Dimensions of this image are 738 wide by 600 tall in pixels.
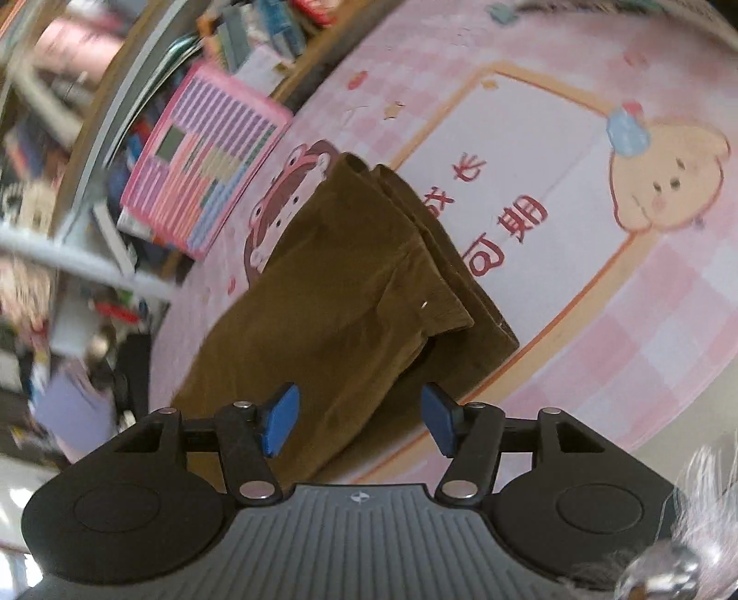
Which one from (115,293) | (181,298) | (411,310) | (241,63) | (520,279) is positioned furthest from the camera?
(115,293)

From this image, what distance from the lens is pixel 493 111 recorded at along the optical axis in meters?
0.223

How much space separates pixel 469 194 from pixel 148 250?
724 mm

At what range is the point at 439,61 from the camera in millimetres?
288

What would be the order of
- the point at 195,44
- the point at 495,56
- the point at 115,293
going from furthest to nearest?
the point at 115,293, the point at 195,44, the point at 495,56

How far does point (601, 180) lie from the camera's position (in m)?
0.154

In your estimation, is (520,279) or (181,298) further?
(181,298)

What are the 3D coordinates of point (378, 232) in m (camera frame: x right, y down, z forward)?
(0.016, -0.054, 0.245)

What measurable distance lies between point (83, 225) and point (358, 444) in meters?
0.829

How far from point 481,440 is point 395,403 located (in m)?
0.144

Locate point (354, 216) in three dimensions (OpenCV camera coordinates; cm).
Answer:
(-0.2, -7.1, 26.2)

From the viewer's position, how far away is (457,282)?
19.9 centimetres

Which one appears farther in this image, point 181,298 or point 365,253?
point 181,298

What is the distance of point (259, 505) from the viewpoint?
5.3 centimetres

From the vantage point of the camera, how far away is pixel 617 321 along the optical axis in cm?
13.5

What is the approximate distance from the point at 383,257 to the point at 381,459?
5.44 inches

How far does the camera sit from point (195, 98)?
46.6 centimetres

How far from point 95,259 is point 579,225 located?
79.1 cm

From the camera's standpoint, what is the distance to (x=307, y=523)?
48 millimetres

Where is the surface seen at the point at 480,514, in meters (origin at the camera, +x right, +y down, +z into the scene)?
(0.021, 0.036, 0.049)

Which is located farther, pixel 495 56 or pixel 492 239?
pixel 495 56

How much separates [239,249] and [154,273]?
1.130 feet

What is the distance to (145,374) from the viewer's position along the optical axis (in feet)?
2.355
